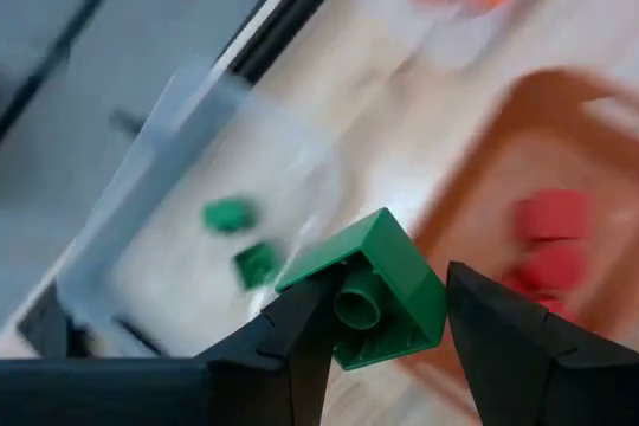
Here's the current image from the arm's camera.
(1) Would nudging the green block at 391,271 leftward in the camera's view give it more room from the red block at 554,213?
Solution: Yes.
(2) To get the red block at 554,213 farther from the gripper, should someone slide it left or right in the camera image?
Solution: Right.
